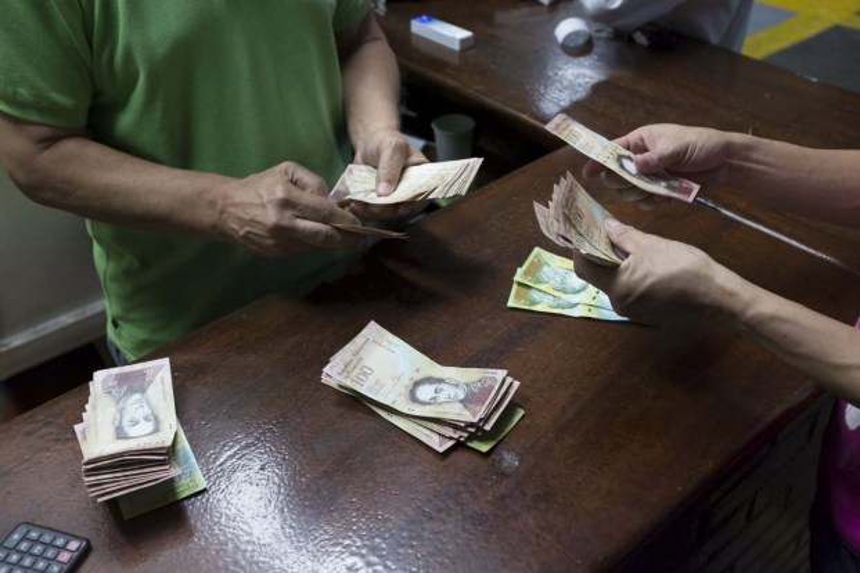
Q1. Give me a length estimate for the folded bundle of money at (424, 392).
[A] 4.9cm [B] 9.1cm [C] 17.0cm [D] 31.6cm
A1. C

